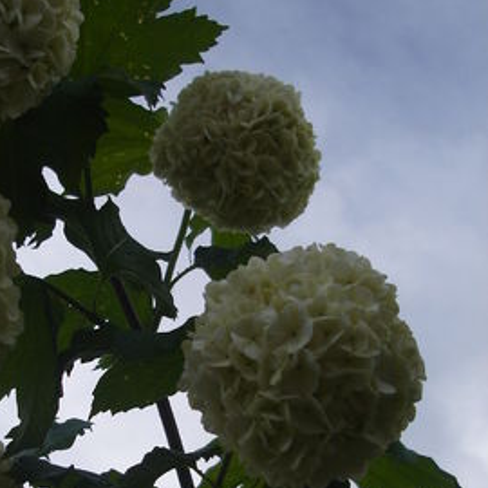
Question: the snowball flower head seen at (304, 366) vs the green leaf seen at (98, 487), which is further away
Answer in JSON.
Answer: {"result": "green leaf"}

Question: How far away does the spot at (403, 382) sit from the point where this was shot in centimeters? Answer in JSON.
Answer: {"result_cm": 56.8}

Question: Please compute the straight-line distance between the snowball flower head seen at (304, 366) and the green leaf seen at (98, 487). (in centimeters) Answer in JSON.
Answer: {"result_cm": 15.8}

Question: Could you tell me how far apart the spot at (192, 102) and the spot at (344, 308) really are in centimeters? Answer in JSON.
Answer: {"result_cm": 17.0}

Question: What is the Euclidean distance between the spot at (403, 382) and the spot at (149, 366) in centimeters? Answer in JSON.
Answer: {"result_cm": 11.7}

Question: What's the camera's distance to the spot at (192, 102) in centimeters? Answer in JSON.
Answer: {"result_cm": 69.3}

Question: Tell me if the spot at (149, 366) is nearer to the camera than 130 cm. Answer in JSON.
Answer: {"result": true}

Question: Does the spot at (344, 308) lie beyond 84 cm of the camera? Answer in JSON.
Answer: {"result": false}

